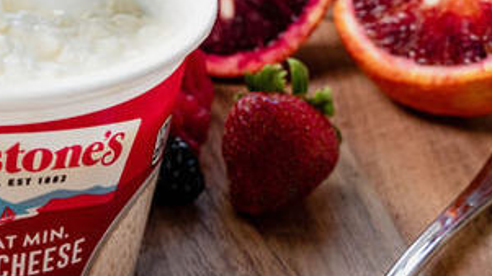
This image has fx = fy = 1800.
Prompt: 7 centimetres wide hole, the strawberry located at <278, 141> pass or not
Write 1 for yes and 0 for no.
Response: 1

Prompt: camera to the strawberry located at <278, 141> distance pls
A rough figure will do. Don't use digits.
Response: Forty-seven centimetres.

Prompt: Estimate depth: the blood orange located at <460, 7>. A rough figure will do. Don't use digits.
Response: Fifty-three centimetres.

